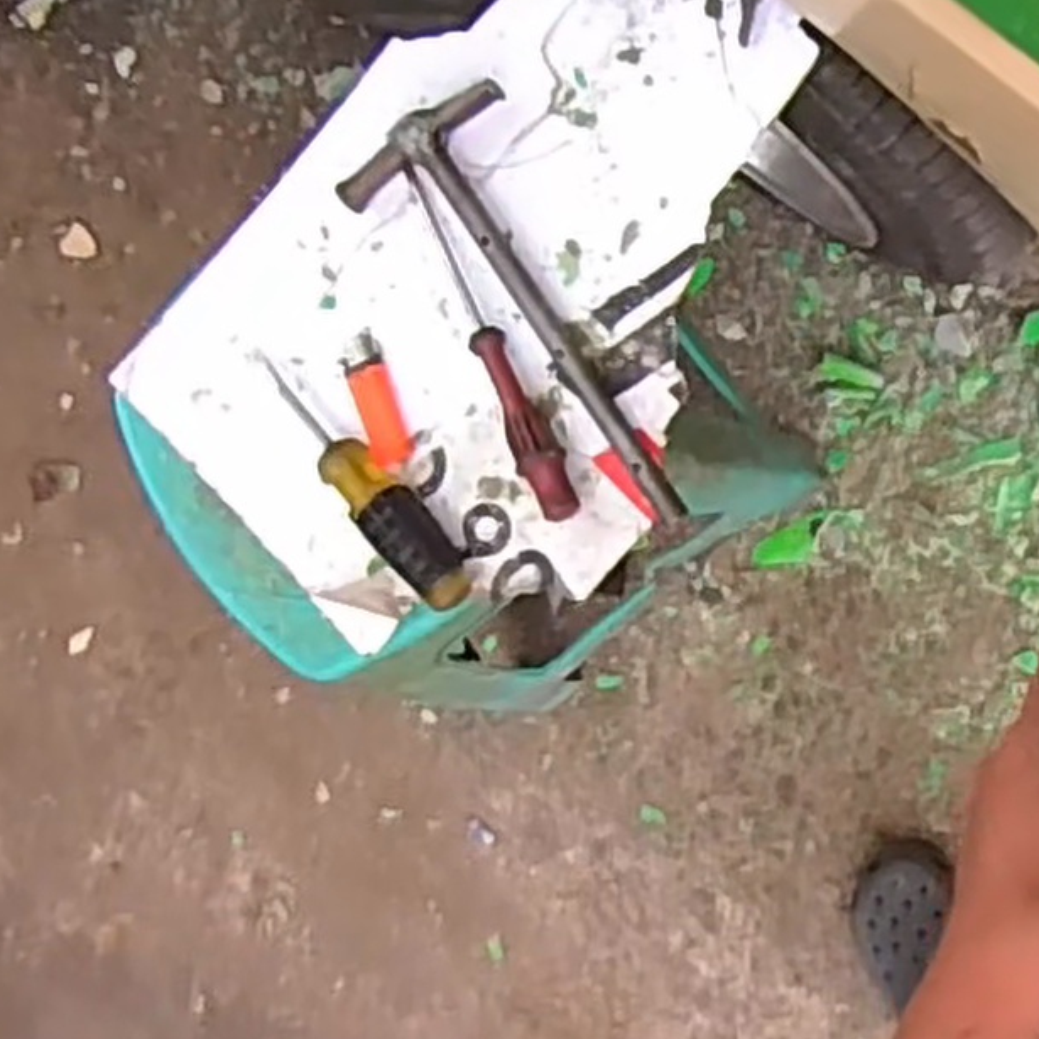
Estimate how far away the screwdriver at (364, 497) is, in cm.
72.4
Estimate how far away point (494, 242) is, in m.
0.697
